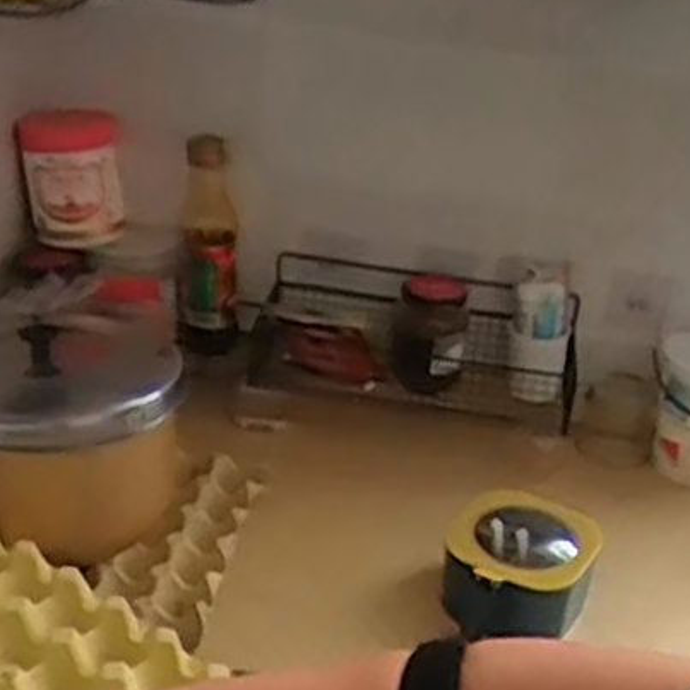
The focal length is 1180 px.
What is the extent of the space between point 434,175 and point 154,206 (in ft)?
1.01

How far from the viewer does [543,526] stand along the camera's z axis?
102.2cm

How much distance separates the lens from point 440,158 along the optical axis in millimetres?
1294

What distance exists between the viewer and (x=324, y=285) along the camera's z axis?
4.183 feet

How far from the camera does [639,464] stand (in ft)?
3.98

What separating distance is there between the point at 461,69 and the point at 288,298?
307 millimetres

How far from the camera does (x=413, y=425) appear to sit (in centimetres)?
126.5

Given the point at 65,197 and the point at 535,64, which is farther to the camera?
the point at 65,197

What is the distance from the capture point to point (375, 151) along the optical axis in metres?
1.37

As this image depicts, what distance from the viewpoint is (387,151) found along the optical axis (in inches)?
53.53

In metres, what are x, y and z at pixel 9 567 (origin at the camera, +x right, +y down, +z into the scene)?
(-0.258, 0.172, 0.916)

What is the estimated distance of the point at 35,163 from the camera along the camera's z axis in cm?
122.4

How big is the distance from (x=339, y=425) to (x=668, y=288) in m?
0.38

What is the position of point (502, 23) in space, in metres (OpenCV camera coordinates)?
(0.149, -0.304, 1.131)

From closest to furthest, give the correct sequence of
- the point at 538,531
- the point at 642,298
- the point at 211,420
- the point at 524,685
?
the point at 524,685, the point at 538,531, the point at 642,298, the point at 211,420

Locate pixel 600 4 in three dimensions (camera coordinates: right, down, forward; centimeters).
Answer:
(21.7, -28.8, 101.1)

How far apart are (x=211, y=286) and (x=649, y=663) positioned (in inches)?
35.27

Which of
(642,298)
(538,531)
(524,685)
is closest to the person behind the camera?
(524,685)

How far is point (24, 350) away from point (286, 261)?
39.0cm

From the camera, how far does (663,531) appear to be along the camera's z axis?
3.699 ft

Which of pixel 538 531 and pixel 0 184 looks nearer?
pixel 538 531

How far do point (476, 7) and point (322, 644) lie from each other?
656mm
